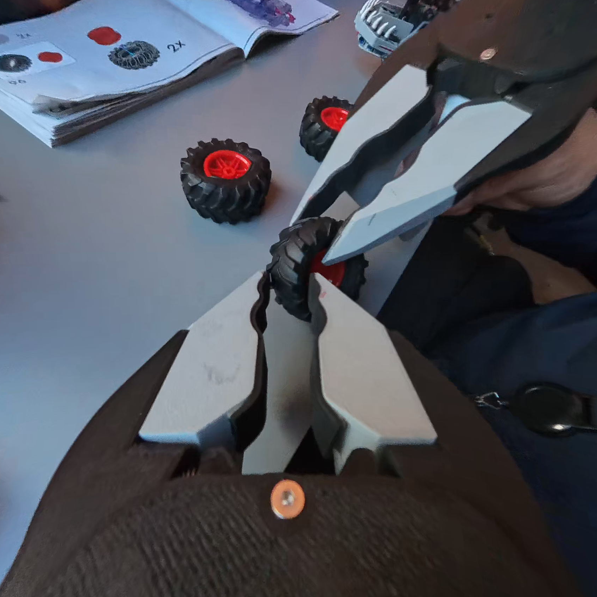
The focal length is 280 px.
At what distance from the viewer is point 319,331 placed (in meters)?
0.101

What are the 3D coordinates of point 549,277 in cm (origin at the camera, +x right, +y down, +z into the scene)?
(31.4, -2.5, 36.6)

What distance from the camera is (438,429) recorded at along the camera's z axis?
0.066 meters

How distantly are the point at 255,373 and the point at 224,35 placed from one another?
34.6 centimetres

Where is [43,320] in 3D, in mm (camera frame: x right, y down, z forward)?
(-128, 11, 138)

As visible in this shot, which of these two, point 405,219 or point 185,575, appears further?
point 405,219

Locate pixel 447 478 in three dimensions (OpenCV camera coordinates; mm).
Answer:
(30, 36, 57)

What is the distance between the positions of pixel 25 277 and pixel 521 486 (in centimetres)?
21.2

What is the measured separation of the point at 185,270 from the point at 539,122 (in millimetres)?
179

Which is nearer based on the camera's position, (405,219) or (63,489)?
(63,489)

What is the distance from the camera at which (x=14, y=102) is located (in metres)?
0.183

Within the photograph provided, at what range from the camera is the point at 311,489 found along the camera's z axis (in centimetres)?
5.1

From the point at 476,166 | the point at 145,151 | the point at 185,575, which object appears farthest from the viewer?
the point at 145,151

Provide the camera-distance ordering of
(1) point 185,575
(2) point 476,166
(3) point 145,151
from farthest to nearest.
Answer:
(3) point 145,151 > (2) point 476,166 > (1) point 185,575

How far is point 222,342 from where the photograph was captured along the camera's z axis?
0.291 ft

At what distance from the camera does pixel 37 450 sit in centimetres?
11.6

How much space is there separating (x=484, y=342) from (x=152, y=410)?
0.255 meters

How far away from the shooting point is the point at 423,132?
15.9 cm

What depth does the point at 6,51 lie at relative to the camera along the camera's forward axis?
0.674 ft

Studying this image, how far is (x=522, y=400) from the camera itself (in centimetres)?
17.6

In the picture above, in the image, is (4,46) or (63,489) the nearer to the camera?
(63,489)

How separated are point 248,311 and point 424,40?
16.7 cm

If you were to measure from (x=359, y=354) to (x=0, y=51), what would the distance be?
0.330 m
